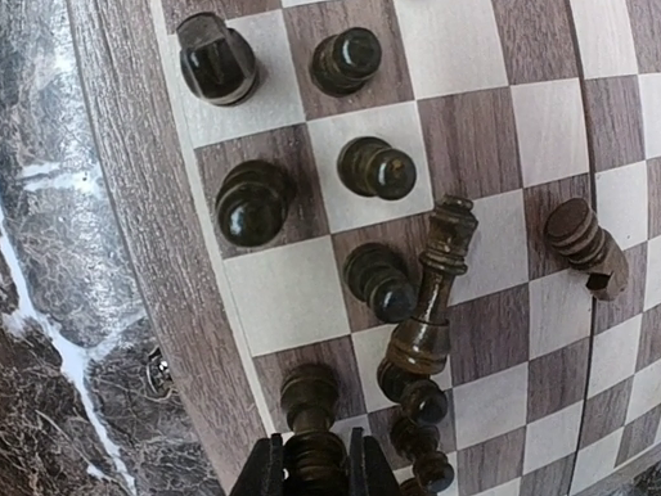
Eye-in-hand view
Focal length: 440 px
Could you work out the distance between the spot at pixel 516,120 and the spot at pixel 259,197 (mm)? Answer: 84 mm
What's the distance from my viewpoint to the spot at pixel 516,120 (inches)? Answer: 4.6 in
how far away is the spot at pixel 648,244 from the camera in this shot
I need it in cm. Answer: 13.8 cm
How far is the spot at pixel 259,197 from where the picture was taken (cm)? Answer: 7.4 cm
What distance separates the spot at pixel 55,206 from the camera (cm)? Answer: 12.6 cm
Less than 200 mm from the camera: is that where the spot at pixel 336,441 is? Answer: Yes
